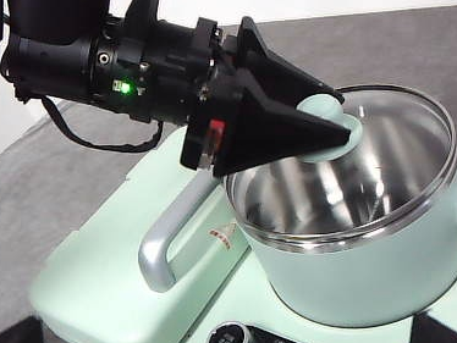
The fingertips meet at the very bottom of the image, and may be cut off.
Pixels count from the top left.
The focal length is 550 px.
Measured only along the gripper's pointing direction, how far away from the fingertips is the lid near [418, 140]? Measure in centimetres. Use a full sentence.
Projected onto the approach axis, the distance from the fingertips to the lid near [418, 140] comes to 26 centimetres.
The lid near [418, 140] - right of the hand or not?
yes
